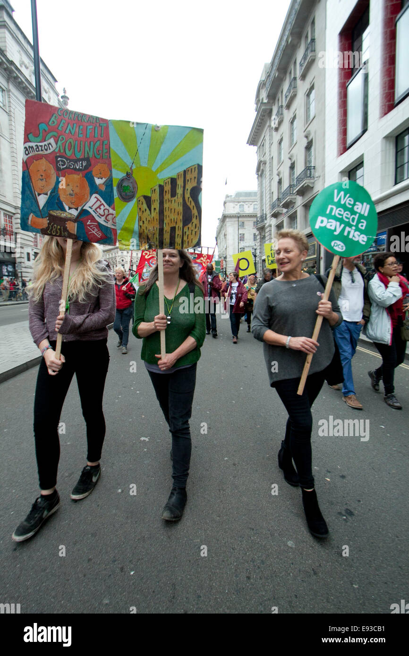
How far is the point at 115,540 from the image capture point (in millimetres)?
2121

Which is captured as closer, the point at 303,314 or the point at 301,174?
the point at 303,314

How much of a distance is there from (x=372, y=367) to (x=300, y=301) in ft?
15.6

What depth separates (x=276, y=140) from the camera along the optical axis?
33.7 metres

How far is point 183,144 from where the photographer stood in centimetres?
234

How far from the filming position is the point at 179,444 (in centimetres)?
245

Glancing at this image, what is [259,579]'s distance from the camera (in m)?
1.83

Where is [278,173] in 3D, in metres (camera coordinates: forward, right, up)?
(33.31, 7.48, 15.65)

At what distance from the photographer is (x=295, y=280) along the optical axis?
2447mm

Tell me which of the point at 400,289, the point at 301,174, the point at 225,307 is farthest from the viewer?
the point at 301,174

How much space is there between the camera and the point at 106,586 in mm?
1798

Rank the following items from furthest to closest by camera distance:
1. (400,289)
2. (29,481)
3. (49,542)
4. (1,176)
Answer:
(1,176)
(400,289)
(29,481)
(49,542)

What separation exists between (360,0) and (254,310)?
2002 cm

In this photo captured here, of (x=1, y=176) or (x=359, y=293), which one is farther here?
(x=1, y=176)

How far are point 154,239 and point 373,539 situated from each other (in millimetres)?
2506

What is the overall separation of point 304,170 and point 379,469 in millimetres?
25095

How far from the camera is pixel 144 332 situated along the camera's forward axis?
96.7 inches

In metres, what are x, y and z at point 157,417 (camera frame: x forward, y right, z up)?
(4.08, -0.58, -1.11)

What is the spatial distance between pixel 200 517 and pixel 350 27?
72.5ft

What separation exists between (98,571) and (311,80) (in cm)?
2975

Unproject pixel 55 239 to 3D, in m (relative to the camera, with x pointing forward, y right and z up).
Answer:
(2.43, -1.10, 0.66)

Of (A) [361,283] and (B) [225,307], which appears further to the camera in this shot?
(B) [225,307]

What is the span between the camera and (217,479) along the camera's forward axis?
110 inches
